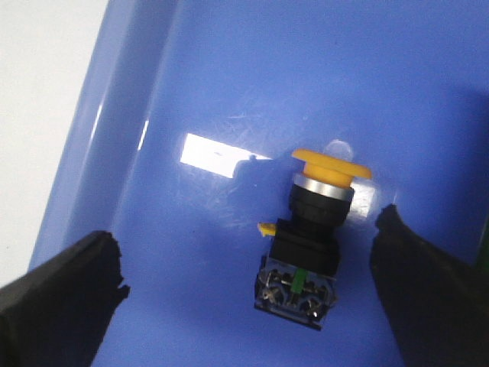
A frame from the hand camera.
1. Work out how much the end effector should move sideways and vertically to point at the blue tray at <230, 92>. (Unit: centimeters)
left by 0.6, then up by 4.0
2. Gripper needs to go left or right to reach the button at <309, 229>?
right
